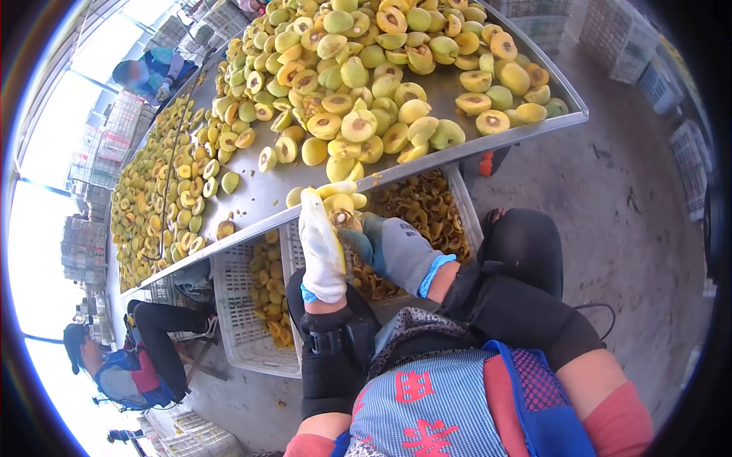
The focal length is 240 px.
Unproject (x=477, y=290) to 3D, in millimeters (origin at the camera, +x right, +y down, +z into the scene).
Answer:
(130, 76, 243)

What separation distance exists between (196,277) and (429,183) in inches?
34.79

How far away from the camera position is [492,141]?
0.305 metres

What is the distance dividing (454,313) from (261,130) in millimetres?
630

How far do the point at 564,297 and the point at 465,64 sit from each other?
30.44 inches

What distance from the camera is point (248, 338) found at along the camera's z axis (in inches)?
29.42

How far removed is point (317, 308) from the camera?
11.33 inches

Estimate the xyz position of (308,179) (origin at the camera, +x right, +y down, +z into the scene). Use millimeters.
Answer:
(-119, -94, 478)

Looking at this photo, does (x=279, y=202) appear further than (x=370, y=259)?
Yes

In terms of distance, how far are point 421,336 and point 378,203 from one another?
42.3 centimetres

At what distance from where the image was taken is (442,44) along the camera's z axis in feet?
1.123

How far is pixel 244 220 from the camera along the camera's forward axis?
0.515m

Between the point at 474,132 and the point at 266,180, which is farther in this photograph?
the point at 266,180

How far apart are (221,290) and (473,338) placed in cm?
78.6

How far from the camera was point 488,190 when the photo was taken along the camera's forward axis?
28.20 inches

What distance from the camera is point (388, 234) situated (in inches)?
11.54

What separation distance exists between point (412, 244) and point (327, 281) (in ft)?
0.382

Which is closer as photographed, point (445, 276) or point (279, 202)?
point (445, 276)

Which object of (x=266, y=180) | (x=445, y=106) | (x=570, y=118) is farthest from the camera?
(x=266, y=180)

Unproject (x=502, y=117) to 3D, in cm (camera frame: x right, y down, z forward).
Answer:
(23.4, -18.3, 31.9)

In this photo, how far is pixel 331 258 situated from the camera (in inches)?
10.96

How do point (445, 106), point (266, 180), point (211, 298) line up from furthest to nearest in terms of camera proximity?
point (211, 298), point (266, 180), point (445, 106)

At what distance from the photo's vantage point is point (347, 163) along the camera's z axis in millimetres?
404
